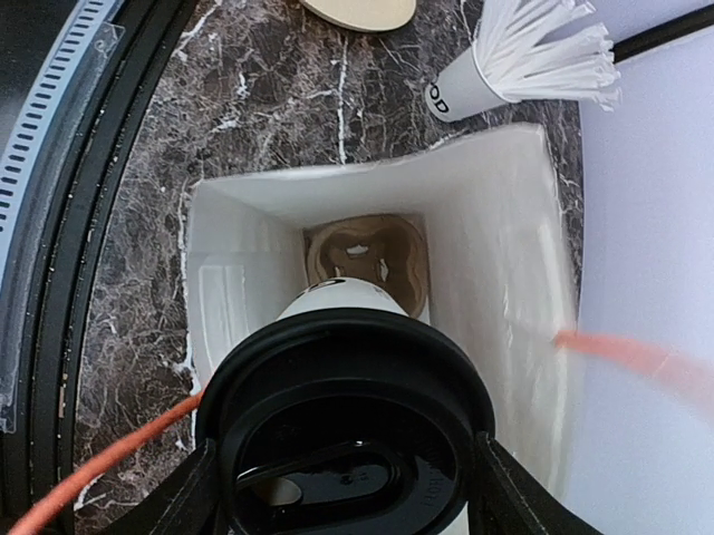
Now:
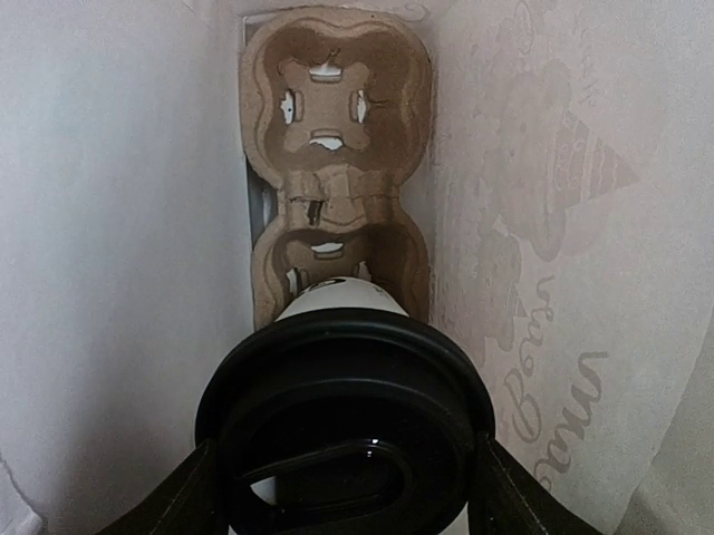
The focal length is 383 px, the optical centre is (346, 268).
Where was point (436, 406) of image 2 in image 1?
on the gripper
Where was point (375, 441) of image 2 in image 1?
moved
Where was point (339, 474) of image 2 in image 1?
moved
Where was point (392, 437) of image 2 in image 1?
moved
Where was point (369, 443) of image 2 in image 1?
moved
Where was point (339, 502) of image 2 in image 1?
moved
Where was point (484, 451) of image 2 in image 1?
on the gripper
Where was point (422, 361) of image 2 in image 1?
on the gripper
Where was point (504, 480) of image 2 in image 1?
on the gripper
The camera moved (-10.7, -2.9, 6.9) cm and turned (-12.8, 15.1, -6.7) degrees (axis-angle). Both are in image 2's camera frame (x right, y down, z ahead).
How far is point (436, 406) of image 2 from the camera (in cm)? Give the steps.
In image 1: it moves with the camera, so can't triangulate
Depth: about 7.8 cm
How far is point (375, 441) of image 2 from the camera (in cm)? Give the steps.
In image 1: it moved, so can't triangulate
Depth: about 7.9 cm
